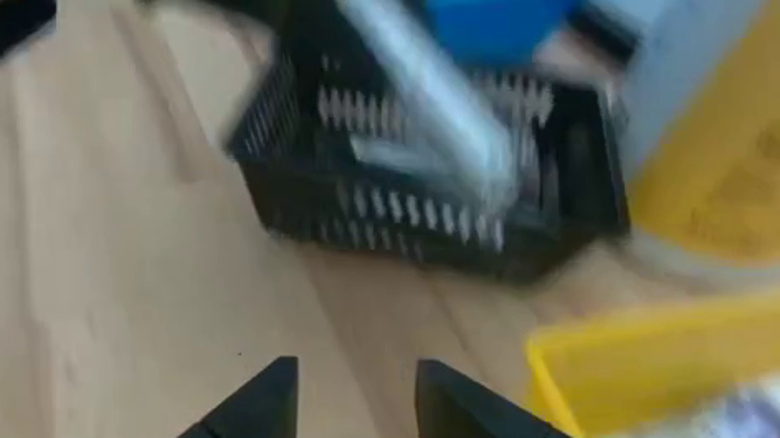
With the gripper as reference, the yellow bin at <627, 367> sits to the right.
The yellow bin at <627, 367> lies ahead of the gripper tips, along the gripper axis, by 5.9 centimetres.
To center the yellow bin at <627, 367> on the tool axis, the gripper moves 9.1 centimetres right and 3.1 centimetres down.
